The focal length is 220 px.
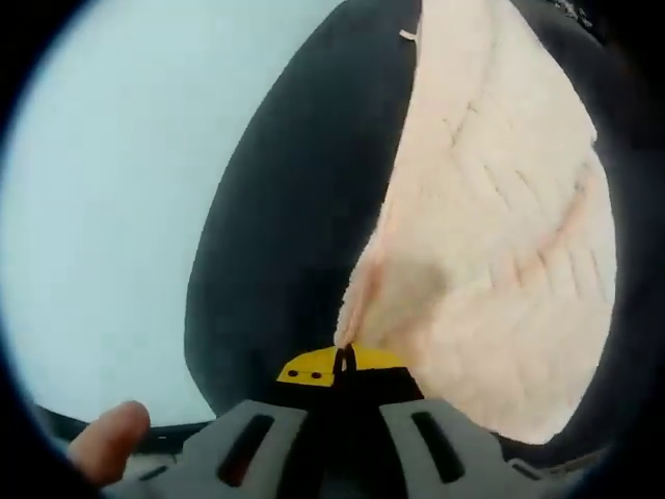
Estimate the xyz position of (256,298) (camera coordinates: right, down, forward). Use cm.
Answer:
(-7.7, 4.6, 19.4)

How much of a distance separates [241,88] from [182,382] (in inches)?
23.17

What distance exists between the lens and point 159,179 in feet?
0.799

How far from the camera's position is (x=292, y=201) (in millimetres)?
195

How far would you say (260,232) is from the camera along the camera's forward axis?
21.4 cm

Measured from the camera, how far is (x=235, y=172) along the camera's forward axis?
29.9 centimetres

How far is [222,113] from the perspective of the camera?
0.984 feet

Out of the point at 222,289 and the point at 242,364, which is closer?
the point at 242,364

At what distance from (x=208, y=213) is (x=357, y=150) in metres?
0.289

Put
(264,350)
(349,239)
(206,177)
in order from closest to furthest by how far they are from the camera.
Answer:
(349,239) < (264,350) < (206,177)

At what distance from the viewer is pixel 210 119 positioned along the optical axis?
0.285 m

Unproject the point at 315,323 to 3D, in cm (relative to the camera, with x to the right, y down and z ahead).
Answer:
(-1.6, 5.2, 14.8)

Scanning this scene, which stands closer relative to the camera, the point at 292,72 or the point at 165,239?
the point at 165,239

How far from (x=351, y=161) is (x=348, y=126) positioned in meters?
0.045

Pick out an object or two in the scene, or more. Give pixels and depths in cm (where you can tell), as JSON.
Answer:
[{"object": "black table", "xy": [281, 239], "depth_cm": 19.1}, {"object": "pale peach towel", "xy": [499, 239]}]

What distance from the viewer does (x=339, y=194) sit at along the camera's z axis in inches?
6.45

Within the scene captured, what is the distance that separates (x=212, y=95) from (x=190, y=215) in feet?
0.729

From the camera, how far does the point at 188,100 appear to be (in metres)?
0.239
